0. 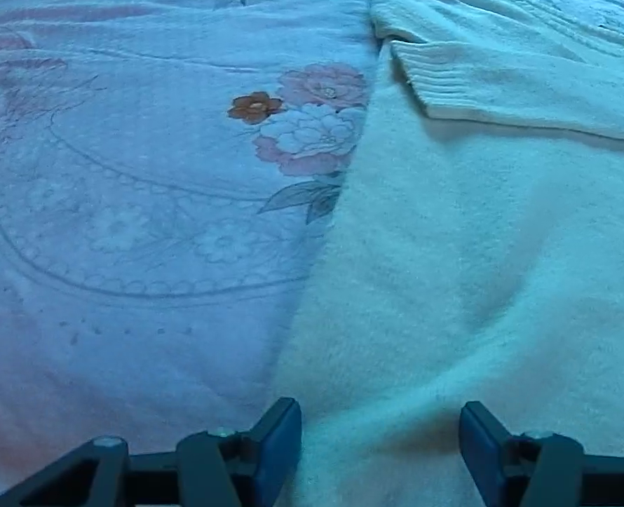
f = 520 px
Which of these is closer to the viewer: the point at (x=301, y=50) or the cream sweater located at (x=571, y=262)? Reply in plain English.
Of the cream sweater located at (x=571, y=262) and the point at (x=301, y=50), the one nearer the lens is the cream sweater located at (x=571, y=262).

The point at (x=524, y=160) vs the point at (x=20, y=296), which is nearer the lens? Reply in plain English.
Looking at the point at (x=524, y=160) and the point at (x=20, y=296), what sits nearer the lens is the point at (x=20, y=296).

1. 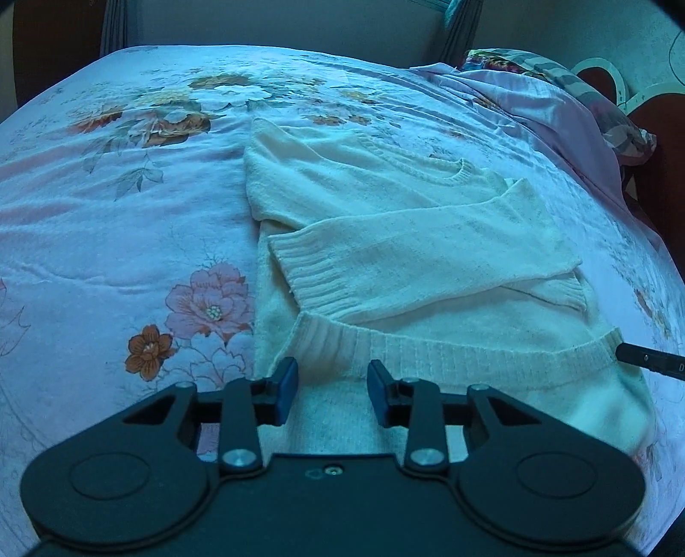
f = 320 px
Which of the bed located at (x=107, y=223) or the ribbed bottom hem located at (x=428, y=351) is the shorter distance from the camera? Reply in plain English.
Between the bed located at (x=107, y=223) and the ribbed bottom hem located at (x=428, y=351), the one that comes first in depth is the ribbed bottom hem.

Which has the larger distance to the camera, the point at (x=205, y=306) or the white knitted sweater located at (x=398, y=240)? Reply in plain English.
Comparing the point at (x=205, y=306) with the white knitted sweater located at (x=398, y=240), the object at greater depth is the white knitted sweater located at (x=398, y=240).

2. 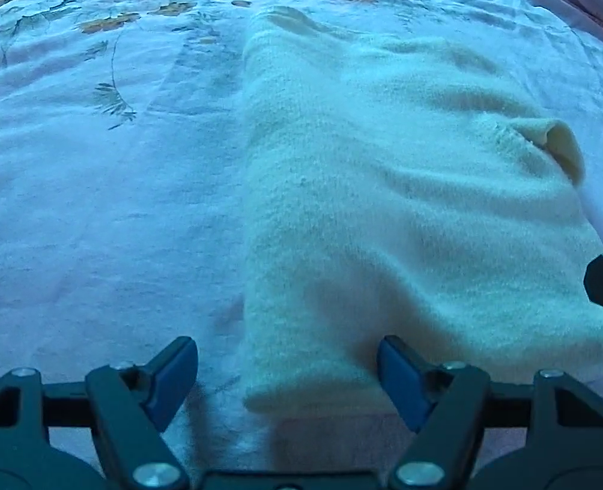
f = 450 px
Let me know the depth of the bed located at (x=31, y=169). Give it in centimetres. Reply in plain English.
From the lens, the bed located at (x=31, y=169) is about 21.8 cm away.

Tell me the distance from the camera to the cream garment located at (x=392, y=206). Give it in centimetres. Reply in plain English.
In this image, the depth of the cream garment located at (x=392, y=206) is roughly 18.4 cm.

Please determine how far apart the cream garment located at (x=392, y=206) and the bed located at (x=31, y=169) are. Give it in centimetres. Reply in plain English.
The straight-line distance between the cream garment located at (x=392, y=206) and the bed located at (x=31, y=169) is 19.5 cm.

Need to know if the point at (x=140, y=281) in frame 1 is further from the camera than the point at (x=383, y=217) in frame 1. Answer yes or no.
No

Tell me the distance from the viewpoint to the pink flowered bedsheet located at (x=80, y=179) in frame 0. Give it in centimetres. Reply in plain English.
The camera sees the pink flowered bedsheet located at (x=80, y=179) in frame 0 at a depth of 24.1 cm.

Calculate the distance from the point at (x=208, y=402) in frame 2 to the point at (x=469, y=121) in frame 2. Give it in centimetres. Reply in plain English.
The actual distance between the point at (x=208, y=402) in frame 2 and the point at (x=469, y=121) in frame 2 is close to 21.4 cm.

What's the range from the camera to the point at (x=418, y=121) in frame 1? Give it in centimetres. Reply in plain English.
The camera is separated from the point at (x=418, y=121) in frame 1 by 51.3 cm.

